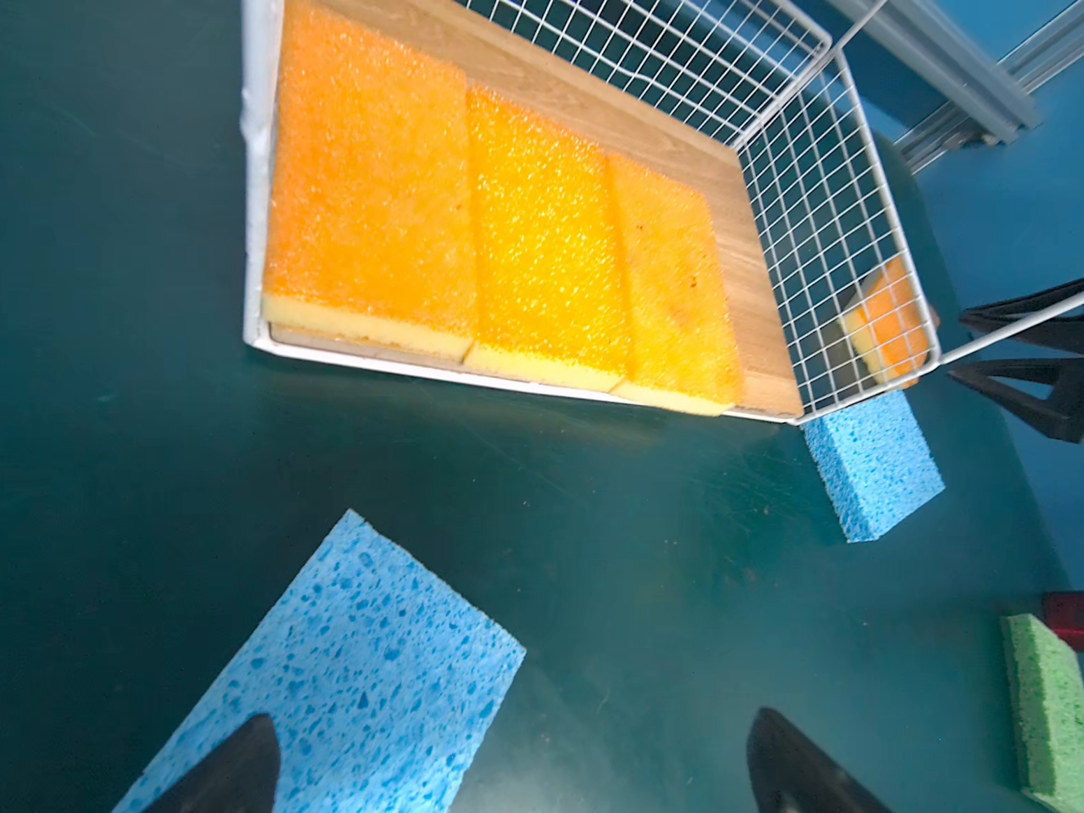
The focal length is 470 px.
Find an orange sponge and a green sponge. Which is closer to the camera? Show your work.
Orange sponge: pixel (370, 248), depth ≈ 15.5 cm
Green sponge: pixel (1055, 726), depth ≈ 32.3 cm
Depths: 15.5 < 32.3
Closer: orange sponge
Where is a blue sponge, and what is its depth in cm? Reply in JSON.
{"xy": [375, 665], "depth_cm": 14.2}
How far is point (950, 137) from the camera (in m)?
0.541
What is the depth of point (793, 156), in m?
0.306
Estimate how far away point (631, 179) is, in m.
0.231
